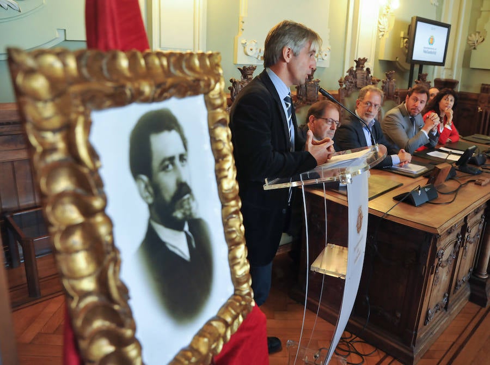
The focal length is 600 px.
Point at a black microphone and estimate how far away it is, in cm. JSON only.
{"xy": [343, 107], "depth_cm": 302.4}
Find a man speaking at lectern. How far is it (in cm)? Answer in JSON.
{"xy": [273, 146], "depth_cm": 322.3}
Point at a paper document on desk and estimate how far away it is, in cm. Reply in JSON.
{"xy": [345, 157], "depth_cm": 305.7}
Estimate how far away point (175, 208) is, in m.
1.822
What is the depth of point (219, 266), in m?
1.939
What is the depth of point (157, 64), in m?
1.763
